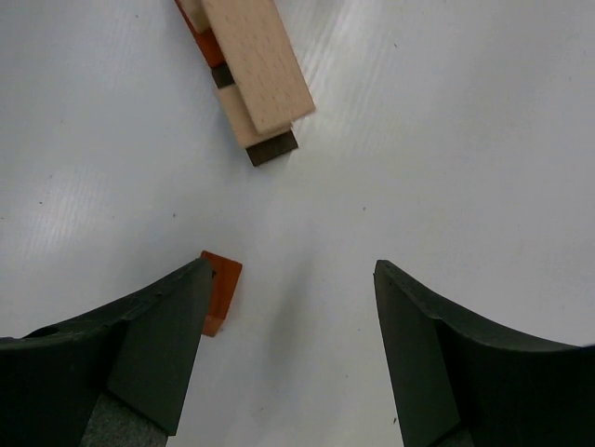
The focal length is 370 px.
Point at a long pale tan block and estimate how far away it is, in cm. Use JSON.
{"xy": [248, 28], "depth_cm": 16.0}
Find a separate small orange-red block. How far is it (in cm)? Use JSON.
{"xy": [228, 270], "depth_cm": 24.9}
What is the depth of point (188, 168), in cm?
23.9
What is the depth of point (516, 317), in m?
0.292
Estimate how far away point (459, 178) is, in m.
0.265
